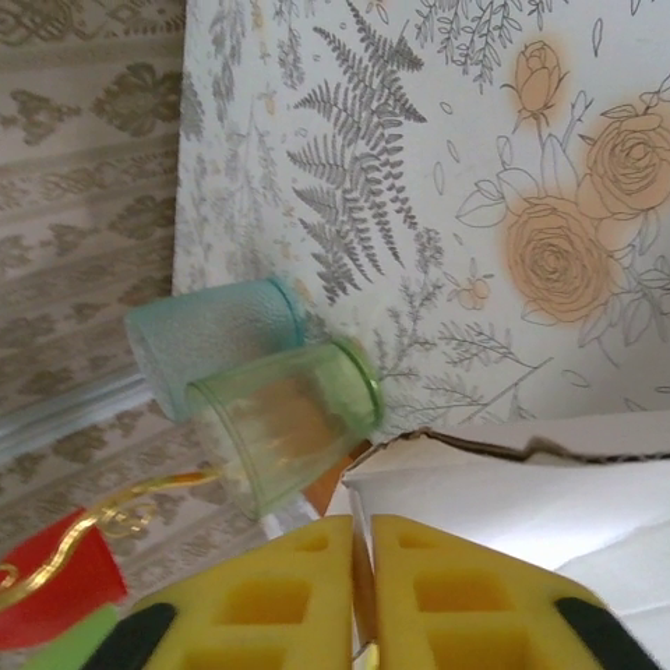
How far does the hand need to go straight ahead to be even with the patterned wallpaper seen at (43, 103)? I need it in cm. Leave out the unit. 32.2
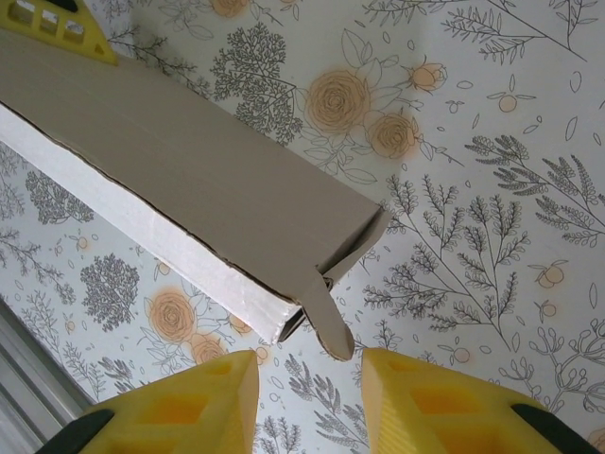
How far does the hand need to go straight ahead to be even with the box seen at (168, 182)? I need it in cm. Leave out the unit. 5.6
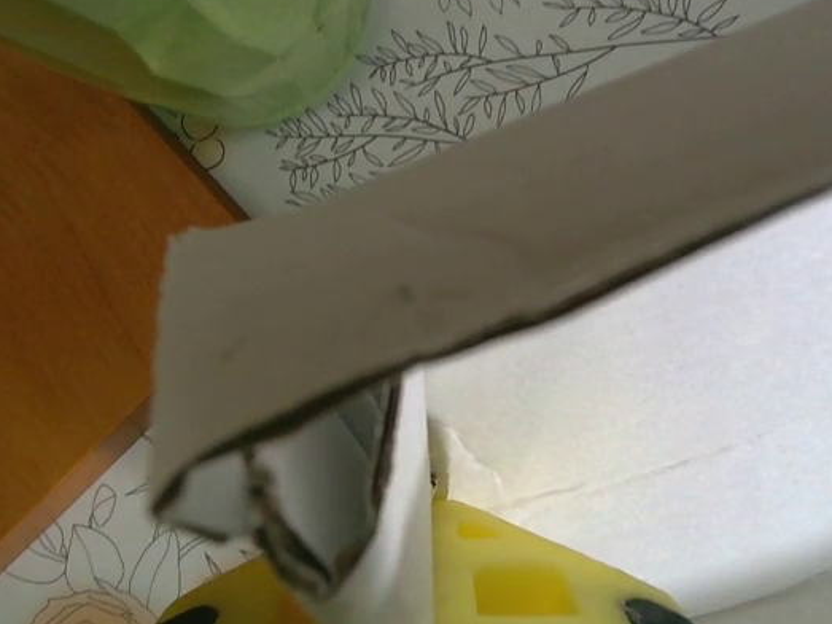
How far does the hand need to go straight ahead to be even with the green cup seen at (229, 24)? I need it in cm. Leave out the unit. 3.2
